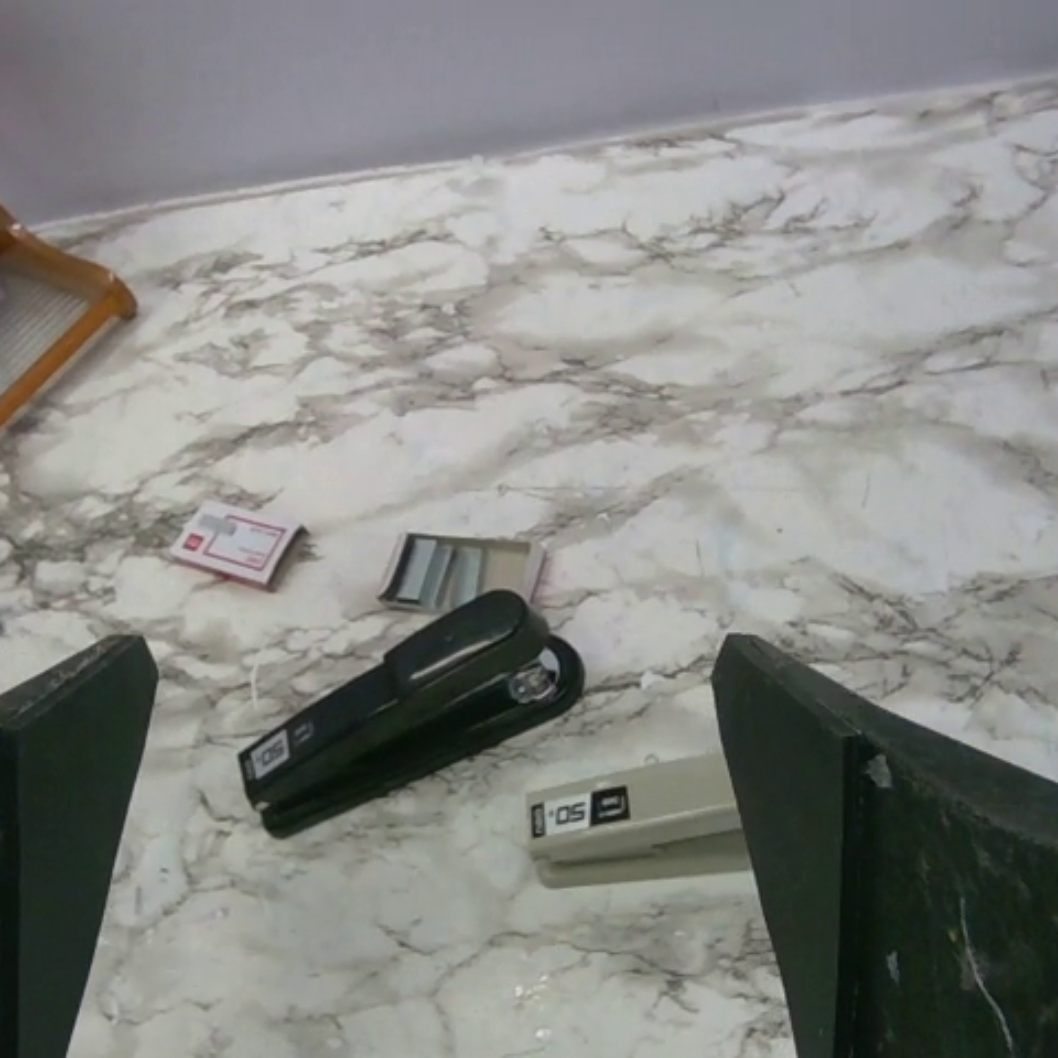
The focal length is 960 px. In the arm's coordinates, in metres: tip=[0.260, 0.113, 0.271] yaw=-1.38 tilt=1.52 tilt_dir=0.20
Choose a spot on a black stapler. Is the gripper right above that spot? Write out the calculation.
Black stapler: pixel (481, 677)
Where the gripper would land: (647, 996)
Gap right in the picture ≈ -0.049 m
Gap up in the picture ≈ 0.112 m
Picture right, in the arm's axes = (cos(yaw), sin(yaw)) = (cos(-1.38), sin(-1.38)) = (0.190, -0.982)
Picture up, in the arm's axes = (-sin(yaw), cos(yaw)) = (0.982, 0.190)
Move = gap right × picture right + gap up × picture up = -0.049 × (0.190, -0.982) + 0.112 × (0.982, 0.190) = (0.101, 0.069) m
New position = tip + move = (0.260, 0.113) + (0.101, 0.069) = (0.361, 0.182) m
Distance to move = √(0.101² + 0.069²) = 0.122 m
Lined up (within 0.02 m)? 0.122 ≥ 0.02, so no
